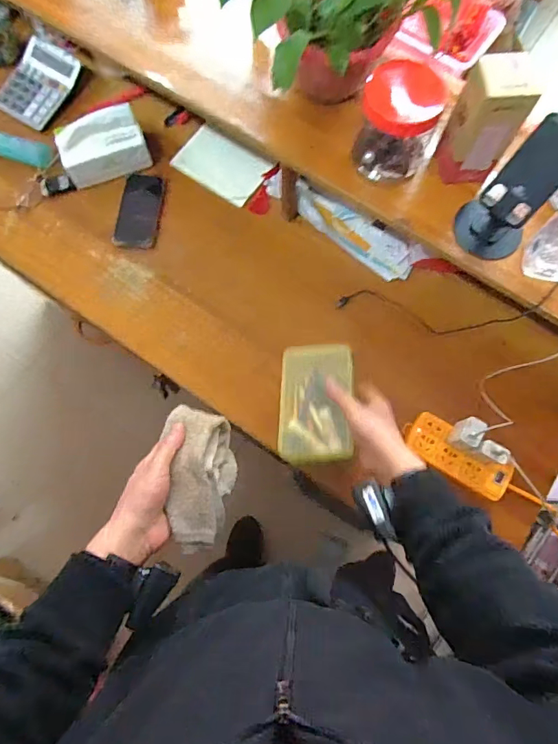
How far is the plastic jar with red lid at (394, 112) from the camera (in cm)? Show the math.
Edges: (419, 61), (374, 182)
True size ≈ 18.0 cm
Size in the image = sqrt((419 - 374)^2 + (182 - 61)^2) = 129 px
Focal length ≈ 440 px
Distance from the camera = focal length * true size / size in the image = 440 * 18.0 / 129 = 61.4 cm
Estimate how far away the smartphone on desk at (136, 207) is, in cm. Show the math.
Edges: (146, 174), (132, 248)
True size ≈ 14.5 cm
Size in the image = sqrt((146 - 132)^2 + (248 - 174)^2) = 75 px
Distance from the camera = focal length * true size / size in the image = 440 * 14.5 / 75 = 85.1 cm
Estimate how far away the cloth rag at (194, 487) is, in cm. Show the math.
Edges: (181, 404), (193, 552)
True size ≈ 18.9 cm
Size in the image = sqrt((193 - 181)^2 + (552 - 404)^2) = 148 px
Distance from the camera = focal length * true size / size in the image = 440 * 18.9 / 148 = 56.2 cm
